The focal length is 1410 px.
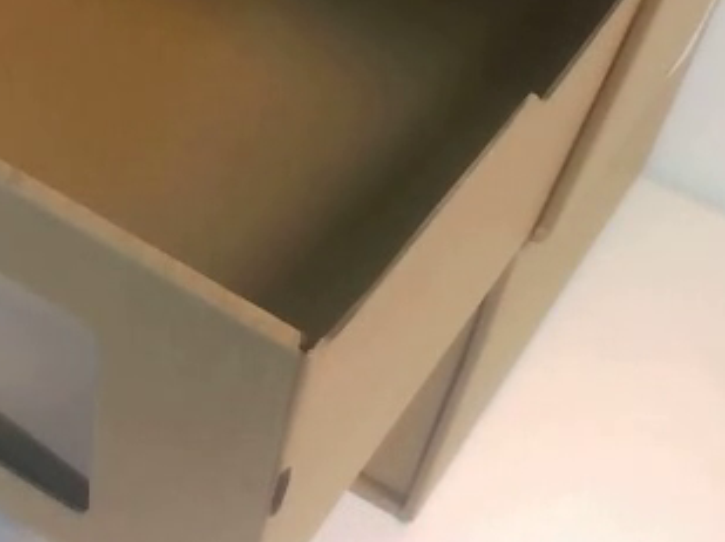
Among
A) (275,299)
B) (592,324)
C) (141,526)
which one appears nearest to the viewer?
(141,526)

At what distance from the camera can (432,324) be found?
39.8 cm

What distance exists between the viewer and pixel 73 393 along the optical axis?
34.1cm

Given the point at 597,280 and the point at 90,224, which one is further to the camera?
the point at 597,280

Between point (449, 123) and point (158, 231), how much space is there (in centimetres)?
11.6

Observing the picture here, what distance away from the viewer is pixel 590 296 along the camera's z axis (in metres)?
0.72

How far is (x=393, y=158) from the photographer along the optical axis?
1.591ft

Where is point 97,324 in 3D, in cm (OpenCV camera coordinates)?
(-5.8, 1.2, 31.2)

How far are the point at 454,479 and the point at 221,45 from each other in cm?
21.0

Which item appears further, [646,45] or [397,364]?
[646,45]

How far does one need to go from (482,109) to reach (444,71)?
0.88 inches

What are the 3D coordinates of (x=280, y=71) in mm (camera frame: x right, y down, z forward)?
(-29, -72, 505)

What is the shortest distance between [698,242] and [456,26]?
30.4 cm

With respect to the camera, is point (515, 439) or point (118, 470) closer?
point (118, 470)

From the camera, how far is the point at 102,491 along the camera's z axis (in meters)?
0.36

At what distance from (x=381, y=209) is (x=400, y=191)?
0.038 ft

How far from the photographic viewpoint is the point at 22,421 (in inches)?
14.33

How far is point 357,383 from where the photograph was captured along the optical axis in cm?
34.0

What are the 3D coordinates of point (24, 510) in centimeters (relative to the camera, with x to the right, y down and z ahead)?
(-9.0, 6.4, 38.1)

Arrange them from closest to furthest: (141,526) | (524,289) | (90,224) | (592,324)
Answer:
(90,224)
(141,526)
(524,289)
(592,324)

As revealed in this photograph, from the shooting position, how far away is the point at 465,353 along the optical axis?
530 mm

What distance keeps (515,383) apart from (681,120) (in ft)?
0.71

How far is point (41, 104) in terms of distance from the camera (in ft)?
1.56
